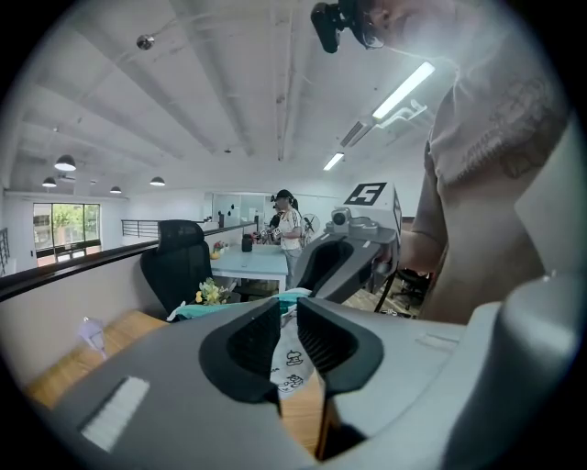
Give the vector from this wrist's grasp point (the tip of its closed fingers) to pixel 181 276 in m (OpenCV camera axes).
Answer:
(-0.644, 0.205, 0.561)

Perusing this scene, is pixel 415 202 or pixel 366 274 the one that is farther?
pixel 415 202

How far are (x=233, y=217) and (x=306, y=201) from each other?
304.9 centimetres

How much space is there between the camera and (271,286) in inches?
96.70

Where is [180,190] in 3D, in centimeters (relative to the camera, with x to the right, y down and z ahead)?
(-450.0, -174.7, 470.4)

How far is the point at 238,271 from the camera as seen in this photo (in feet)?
3.587

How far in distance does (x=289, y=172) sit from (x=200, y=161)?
3.672 meters

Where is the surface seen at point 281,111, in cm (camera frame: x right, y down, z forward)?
(-17.7, -254.5, 235.0)

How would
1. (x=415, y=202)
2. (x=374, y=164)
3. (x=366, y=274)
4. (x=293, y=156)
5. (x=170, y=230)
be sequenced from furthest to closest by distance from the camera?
(x=293, y=156) > (x=374, y=164) > (x=415, y=202) > (x=170, y=230) > (x=366, y=274)

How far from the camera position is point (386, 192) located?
15.6 cm

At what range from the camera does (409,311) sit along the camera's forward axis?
4.933ft

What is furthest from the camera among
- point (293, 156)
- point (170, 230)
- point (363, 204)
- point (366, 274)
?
point (293, 156)

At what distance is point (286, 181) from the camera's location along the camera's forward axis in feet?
17.194

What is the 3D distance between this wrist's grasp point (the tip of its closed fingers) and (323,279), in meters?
0.033

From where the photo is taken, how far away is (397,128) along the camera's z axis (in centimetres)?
216.0

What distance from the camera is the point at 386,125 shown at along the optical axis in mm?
1670

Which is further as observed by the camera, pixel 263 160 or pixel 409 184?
pixel 263 160

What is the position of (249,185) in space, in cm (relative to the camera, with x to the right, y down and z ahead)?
(-158.9, -184.2, 515.3)

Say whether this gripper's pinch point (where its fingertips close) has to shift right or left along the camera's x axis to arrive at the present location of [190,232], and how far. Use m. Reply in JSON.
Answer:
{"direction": "left", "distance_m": 0.643}

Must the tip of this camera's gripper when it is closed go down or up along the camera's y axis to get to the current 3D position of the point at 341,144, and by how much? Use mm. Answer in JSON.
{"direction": "up", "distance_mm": 2003}

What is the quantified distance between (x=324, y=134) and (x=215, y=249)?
3.835 metres

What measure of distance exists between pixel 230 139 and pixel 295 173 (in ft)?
8.819

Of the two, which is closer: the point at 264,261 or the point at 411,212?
the point at 264,261

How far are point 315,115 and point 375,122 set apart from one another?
56.18 inches

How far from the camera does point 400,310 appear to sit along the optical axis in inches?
62.30

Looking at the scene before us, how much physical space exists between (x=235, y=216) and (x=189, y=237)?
4.972 meters

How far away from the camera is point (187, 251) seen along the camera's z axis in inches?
30.63
